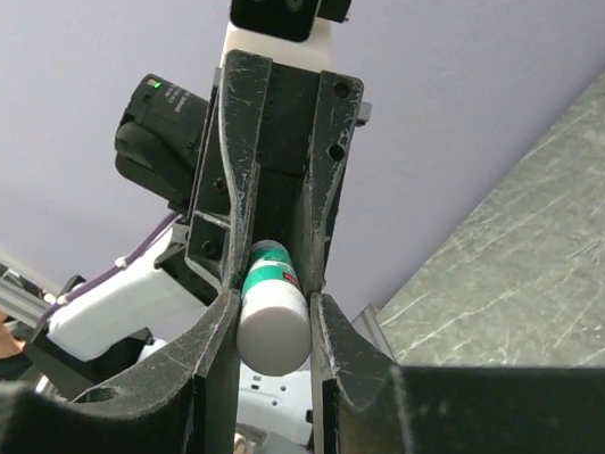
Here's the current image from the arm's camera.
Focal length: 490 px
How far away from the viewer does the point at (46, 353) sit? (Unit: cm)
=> Maybe 46.7 cm.
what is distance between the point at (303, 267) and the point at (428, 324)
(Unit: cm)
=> Estimated: 55.6 cm.
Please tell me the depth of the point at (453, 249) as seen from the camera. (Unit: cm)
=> Estimated at 75.2 cm.
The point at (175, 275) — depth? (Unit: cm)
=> 37.4 cm, roughly.
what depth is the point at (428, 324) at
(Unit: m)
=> Maybe 0.695 m.
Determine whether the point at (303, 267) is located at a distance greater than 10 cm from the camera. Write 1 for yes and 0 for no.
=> 1
